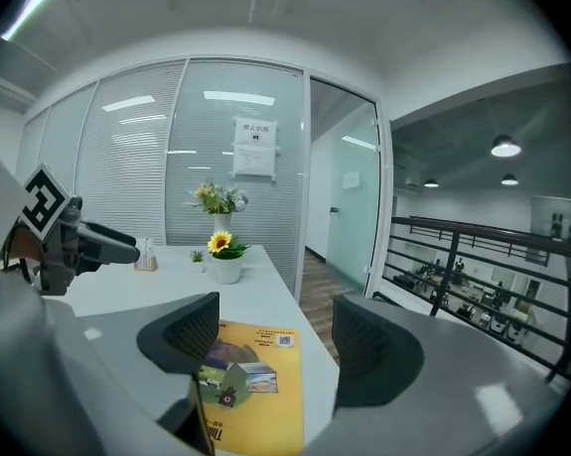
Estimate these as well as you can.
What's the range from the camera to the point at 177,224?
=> ~95.8cm
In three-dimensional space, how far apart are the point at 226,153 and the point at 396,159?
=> ~369.5cm
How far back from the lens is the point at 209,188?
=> ~49.7cm
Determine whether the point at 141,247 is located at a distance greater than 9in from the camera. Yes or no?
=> Yes
